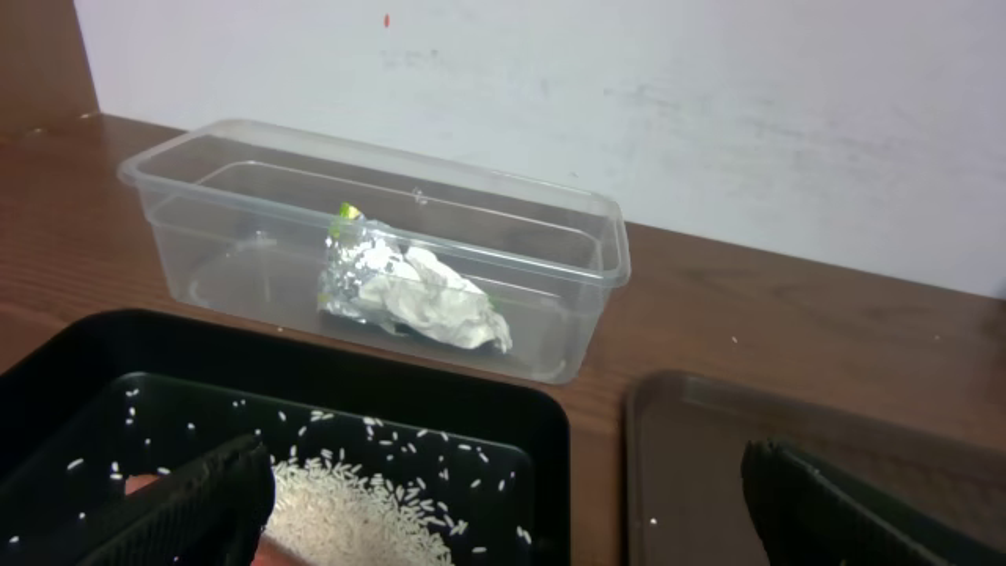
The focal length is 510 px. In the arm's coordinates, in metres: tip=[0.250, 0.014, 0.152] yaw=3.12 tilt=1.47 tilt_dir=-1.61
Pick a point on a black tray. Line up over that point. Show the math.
Black tray: at (200, 367)
Spot straight below the gripper: below the image
Error right in the image ≈ -0.152 m
Error up in the image ≈ 0.161 m
Image right, in the arm's axes = (cos(yaw), sin(yaw)) = (cos(3.12), sin(3.12)) = (-1.000, 0.022)
Image up, in the arm's axes = (-sin(yaw), cos(yaw)) = (-0.022, -1.000)
Move = error right * image right + error up * image up = -0.152 * (-1.000, 0.022) + 0.161 * (-0.022, -1.000) = (0.148, -0.164) m
Goal = tip + move = (0.250, 0.014) + (0.148, -0.164) = (0.398, -0.150) m
Distance to move = sqrt(0.148^2 + (-0.164)^2) = 0.221 m
Already lined up (within 0.02 m)? 0.221 >= 0.02, so no
